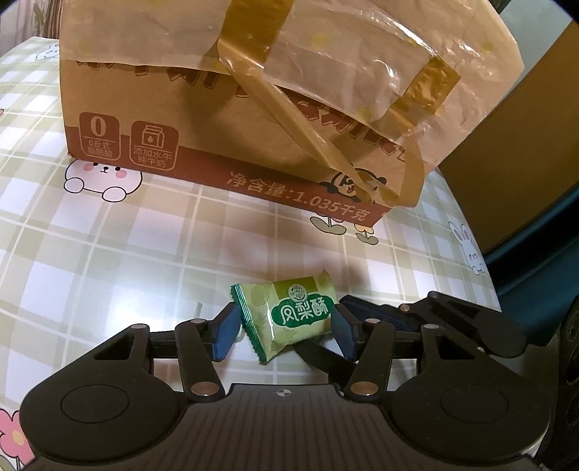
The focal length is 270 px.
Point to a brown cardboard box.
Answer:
(217, 120)

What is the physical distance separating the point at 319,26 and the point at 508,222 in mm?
781

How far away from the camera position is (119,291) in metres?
0.14

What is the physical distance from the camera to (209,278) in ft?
0.56

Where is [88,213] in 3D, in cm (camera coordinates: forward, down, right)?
(15.1, -2.2, -13.7)

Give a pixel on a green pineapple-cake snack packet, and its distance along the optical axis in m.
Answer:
[290,317], 0.159 m

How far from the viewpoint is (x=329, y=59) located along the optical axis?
11.7cm

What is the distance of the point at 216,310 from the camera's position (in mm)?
161

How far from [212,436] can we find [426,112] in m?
0.19

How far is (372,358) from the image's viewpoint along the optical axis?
0.07 meters

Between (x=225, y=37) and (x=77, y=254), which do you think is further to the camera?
(x=77, y=254)

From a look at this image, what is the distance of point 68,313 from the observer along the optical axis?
118 millimetres

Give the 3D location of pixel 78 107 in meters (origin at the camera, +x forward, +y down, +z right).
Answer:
(0.123, -0.091, -0.137)

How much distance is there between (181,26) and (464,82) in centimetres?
16.7

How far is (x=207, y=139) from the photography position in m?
0.16

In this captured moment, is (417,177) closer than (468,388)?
No

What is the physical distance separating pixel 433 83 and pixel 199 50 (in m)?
0.13

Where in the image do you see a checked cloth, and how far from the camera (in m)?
(109, 246), 0.149 m

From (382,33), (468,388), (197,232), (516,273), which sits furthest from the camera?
(516,273)

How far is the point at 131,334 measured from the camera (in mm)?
84
